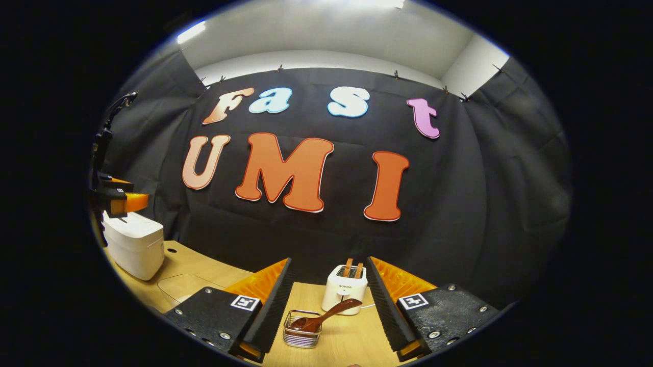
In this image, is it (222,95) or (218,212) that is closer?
(218,212)

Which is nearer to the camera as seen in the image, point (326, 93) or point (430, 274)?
point (430, 274)

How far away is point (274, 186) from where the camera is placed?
62.7cm

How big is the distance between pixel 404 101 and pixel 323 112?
46.7 centimetres

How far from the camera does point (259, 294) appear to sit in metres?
0.076

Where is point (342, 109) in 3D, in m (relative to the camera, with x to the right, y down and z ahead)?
(0.071, -0.426, 0.702)

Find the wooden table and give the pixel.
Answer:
(352, 341)

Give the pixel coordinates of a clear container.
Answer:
(186,286)

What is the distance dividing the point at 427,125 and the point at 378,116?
285 mm

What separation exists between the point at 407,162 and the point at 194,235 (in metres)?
1.082

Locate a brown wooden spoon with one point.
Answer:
[326,316]

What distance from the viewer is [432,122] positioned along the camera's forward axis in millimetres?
698

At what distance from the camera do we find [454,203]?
0.582m

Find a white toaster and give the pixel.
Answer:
(345, 293)

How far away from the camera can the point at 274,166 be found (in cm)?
64.0

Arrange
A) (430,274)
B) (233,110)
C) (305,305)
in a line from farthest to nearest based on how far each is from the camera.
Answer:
(233,110) → (430,274) → (305,305)

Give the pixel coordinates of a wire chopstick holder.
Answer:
[301, 336]

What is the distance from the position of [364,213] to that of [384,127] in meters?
0.454

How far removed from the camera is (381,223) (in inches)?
24.57

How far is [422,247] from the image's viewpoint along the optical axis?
0.586 meters

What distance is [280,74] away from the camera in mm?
762

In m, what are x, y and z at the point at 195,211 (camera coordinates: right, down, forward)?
(-0.640, 0.131, 0.589)
